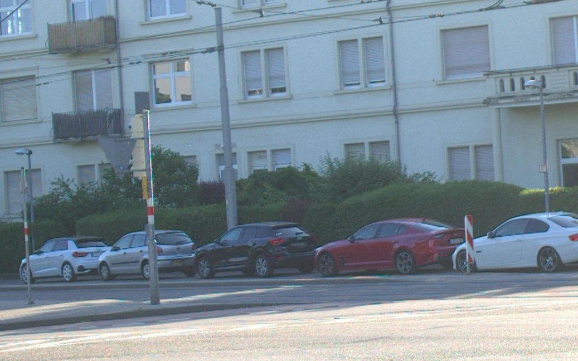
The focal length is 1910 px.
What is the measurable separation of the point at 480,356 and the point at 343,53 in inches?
2235

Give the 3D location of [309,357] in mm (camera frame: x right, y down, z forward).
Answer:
(180, 1601, 17370)

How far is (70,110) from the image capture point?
8037 cm

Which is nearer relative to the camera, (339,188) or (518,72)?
(339,188)

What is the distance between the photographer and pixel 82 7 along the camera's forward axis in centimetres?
7997

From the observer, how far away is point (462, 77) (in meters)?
70.8

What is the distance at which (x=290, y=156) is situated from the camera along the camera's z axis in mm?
74870

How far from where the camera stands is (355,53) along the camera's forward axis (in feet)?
240

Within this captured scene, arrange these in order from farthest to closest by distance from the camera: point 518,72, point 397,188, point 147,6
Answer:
point 147,6 > point 518,72 > point 397,188

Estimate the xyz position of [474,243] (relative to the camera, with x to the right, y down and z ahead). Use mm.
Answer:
(4562, 1542, 46828)

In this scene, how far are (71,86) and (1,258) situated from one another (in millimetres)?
15437

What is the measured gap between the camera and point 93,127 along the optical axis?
78.7 metres

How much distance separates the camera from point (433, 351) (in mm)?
17476

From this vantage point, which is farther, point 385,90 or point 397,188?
point 385,90

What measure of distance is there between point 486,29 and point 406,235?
22.5 m

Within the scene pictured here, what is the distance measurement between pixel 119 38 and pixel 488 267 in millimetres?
39639

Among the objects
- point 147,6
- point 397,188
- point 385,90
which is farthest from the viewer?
point 147,6

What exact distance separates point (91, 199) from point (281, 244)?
59.3ft

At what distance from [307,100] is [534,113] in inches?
381

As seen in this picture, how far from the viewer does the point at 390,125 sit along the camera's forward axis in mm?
72258

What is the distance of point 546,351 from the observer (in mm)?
16935

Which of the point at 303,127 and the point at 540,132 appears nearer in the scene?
the point at 540,132

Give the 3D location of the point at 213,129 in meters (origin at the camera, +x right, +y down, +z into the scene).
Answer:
(-3.01, -2.02, 76.64)
